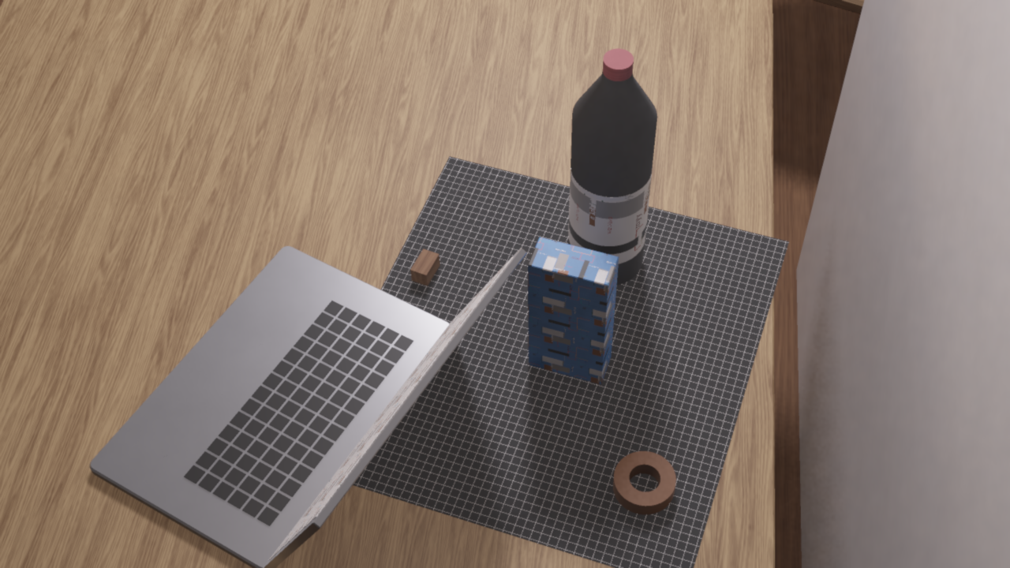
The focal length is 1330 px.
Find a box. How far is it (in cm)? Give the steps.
Pixel: (571, 309)
Edge pixels: (528, 307), (614, 314)
Size in pixels = √((614 − 528)² + (314 − 307)²) = 86 px
Real size ≈ 9.1 cm
Distance = focal length × real size / size in pixels = 1330 × 9.1 / 86 = 140.7 cm
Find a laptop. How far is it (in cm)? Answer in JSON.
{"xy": [282, 405], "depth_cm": 141.9}
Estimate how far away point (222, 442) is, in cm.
139.2
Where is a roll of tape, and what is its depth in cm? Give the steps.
Pixel: (637, 497)
Edge pixels: (644, 451), (644, 514)
Size in pixels = 514 − 451 = 63 px
Real size ≈ 6.7 cm
Distance = focal length × real size / size in pixels = 1330 × 6.7 / 63 = 141.4 cm
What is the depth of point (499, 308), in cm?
150.8
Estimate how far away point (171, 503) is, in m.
1.350
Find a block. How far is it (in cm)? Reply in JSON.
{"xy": [425, 267], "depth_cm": 152.0}
